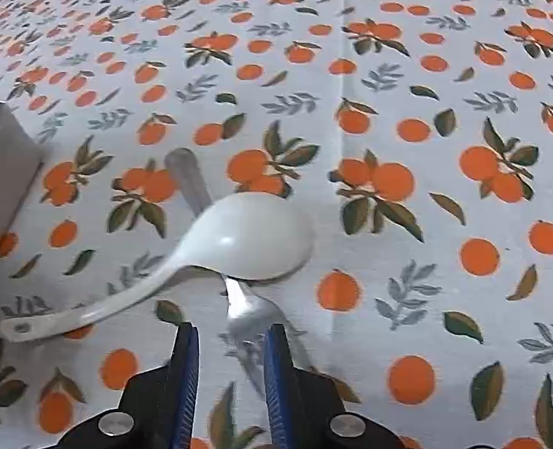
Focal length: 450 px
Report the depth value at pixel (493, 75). ~28.7 centimetres
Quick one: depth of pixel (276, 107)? ~29.8 centimetres
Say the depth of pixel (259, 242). ~21.6 centimetres
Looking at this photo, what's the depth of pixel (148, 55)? ~38.0 centimetres
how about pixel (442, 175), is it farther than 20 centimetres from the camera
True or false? true
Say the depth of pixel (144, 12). ~44.6 centimetres
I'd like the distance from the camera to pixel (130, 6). ~46.6 centimetres
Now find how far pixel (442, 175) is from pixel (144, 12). ~37.8 centimetres
